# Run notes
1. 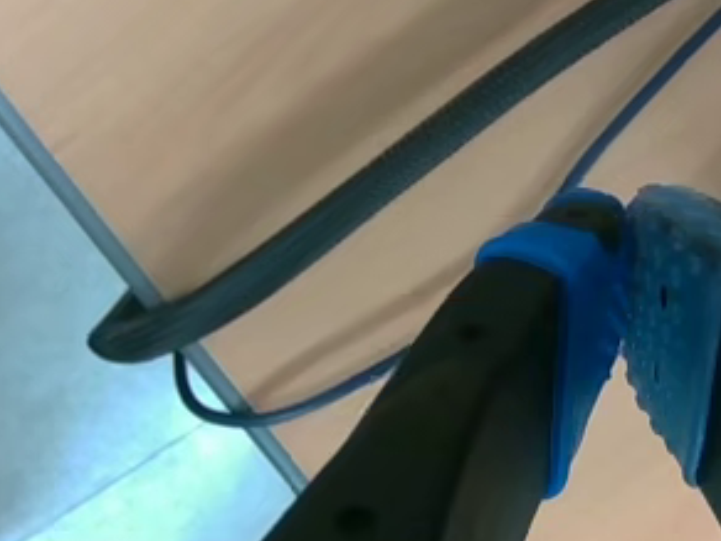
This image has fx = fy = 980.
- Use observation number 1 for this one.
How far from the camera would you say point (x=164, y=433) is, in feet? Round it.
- 4 ft.
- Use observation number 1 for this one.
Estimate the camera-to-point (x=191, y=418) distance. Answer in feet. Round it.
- 4 ft.
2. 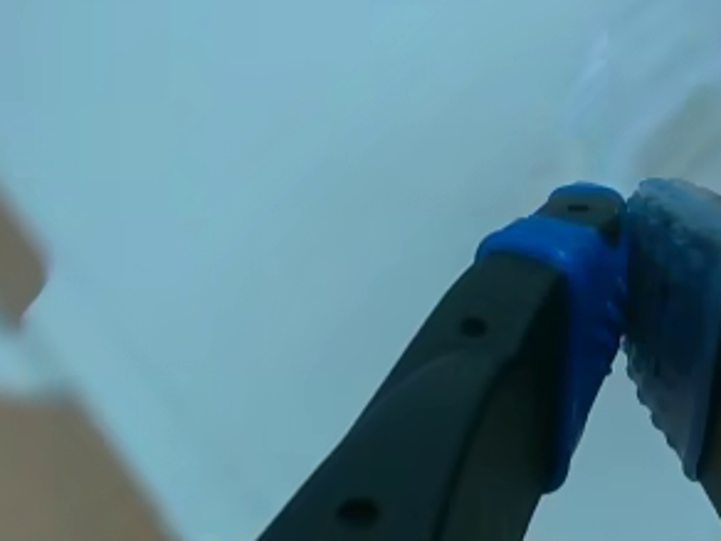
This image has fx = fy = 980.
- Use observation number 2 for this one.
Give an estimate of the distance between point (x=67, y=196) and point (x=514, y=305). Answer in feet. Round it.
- 1 ft.
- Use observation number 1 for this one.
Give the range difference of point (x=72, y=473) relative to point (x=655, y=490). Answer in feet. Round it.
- 3 ft.
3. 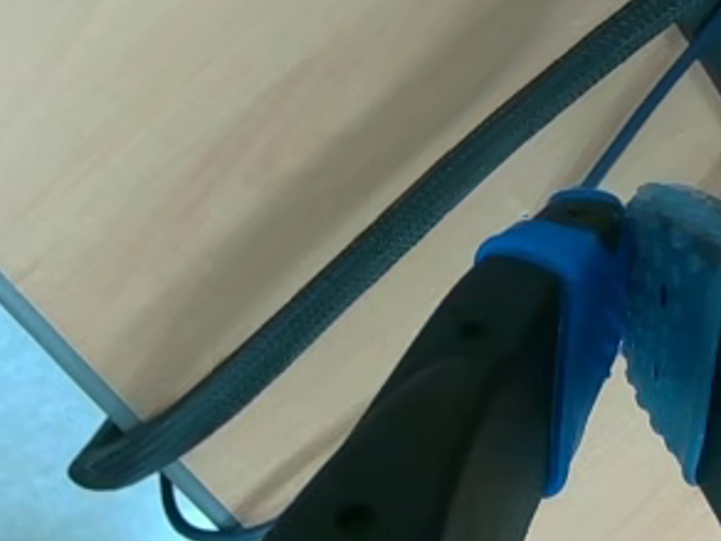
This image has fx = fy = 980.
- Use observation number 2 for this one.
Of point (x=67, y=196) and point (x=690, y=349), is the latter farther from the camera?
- Nope.
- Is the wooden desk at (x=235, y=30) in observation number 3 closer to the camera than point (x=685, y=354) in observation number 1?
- Nope.
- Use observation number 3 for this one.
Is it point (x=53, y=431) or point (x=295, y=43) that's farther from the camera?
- Point (x=53, y=431).
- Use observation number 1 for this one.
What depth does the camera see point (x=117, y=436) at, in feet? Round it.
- 4 ft.
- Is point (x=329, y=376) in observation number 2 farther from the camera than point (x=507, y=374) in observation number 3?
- Yep.
